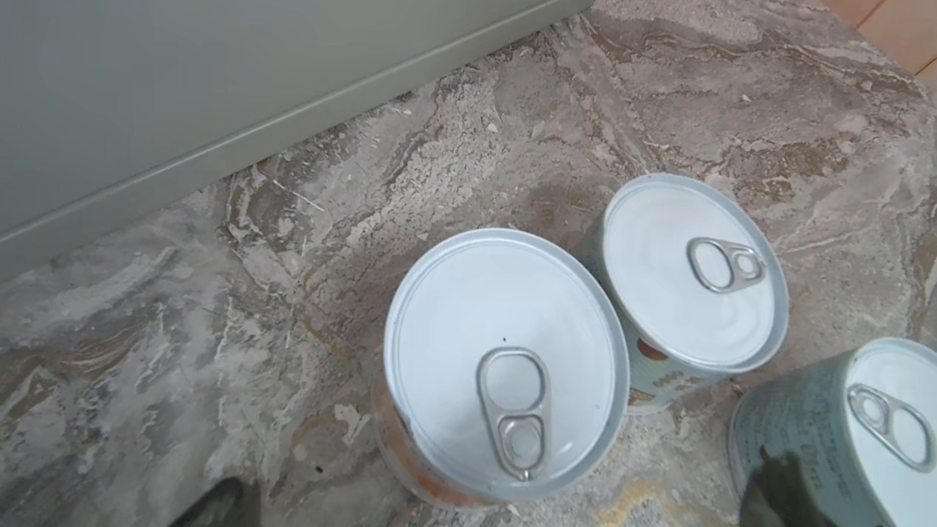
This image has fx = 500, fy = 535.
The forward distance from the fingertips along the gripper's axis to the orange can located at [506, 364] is 0.051 m.
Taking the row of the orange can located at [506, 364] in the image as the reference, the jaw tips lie below it.
